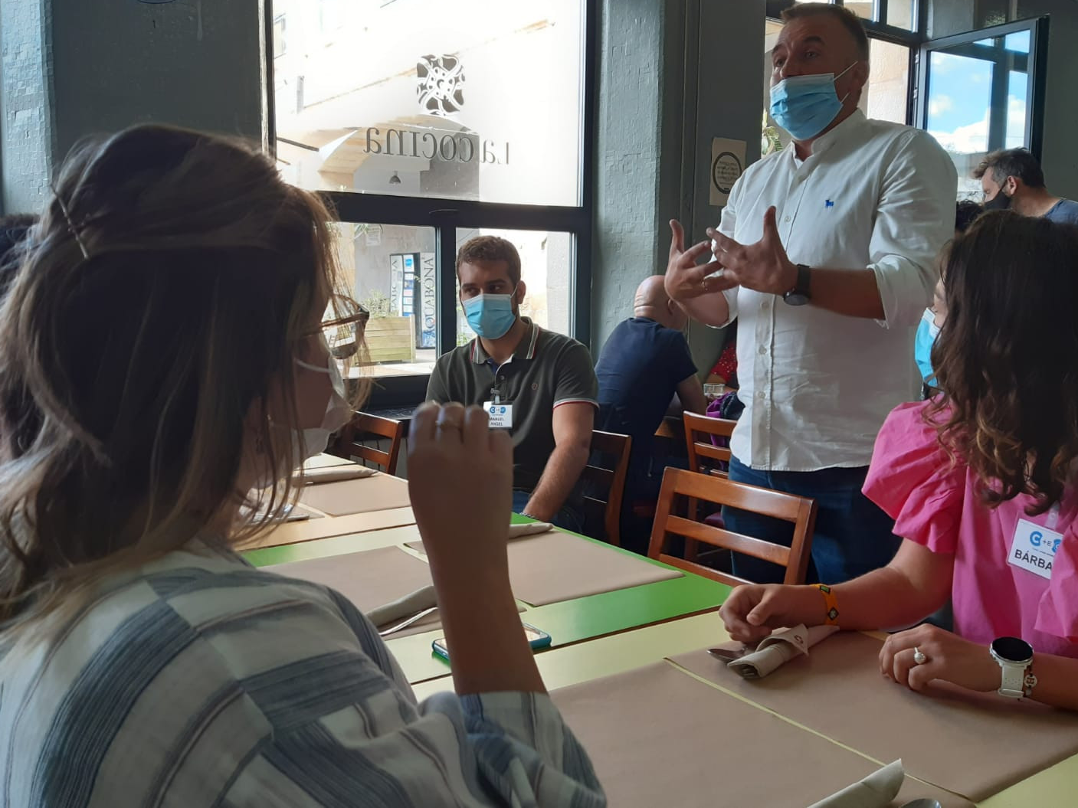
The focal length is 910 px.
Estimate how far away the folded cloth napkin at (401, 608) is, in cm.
135.8
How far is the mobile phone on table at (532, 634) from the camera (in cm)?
126.8
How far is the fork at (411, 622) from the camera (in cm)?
134.5
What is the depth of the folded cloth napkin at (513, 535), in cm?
189.4
